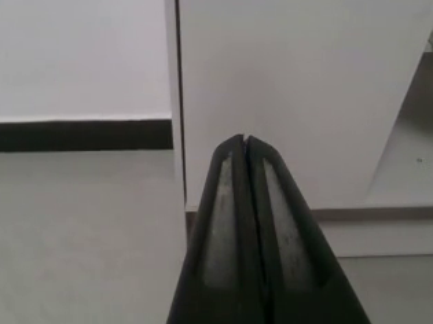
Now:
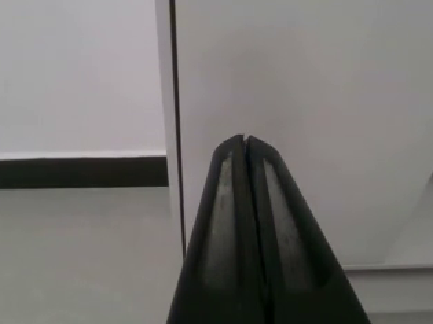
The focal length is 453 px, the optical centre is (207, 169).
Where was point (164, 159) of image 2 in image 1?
[169, 123]
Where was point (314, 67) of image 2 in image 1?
[294, 4]
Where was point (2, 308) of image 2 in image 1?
[20, 251]
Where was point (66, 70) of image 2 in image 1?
[79, 35]
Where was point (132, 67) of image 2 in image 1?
[139, 33]
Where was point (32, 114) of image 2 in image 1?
[47, 78]
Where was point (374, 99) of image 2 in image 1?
[345, 34]
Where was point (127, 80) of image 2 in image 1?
[133, 44]
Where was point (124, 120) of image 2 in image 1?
[131, 83]
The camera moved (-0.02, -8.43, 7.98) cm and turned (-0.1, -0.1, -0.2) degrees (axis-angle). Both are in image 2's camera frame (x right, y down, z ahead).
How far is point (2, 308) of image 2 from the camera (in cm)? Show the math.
Match in image 1: (20, 251)
Lens distortion: small
Without the rotation = (20, 251) rotated by (0.1, 0.1, 0.2) degrees = (21, 249)
Shift in y = 249 - 308 = -59 px
Pixels from centre = 249 - 169 = 80 px
Depth = (focal length * move down - pixels from centre * move ahead) / shift = (453 * (-8.43) - 80 * 7.98) / (-59) = (-3818.79 - 638.4) / (-59) = -4457.19 / (-59) = 75.5 cm
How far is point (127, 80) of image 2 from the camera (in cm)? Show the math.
Match in image 1: (133, 44)
Lens distortion: small
Without the rotation = (133, 44) rotated by (0.1, 0.1, 0.2) degrees = (134, 43)
Shift in y = 43 - 80 = -37 px
Pixels from centre = 43 - 169 = -126 px
Depth = (focal length * move down - pixels from centre * move ahead) / shift = (453 * (-8.43) - (-126) * 7.98) / (-37) = (-3818.79 - (-1005.48)) / (-37) = -2813.31 / (-37) = 76.0 cm
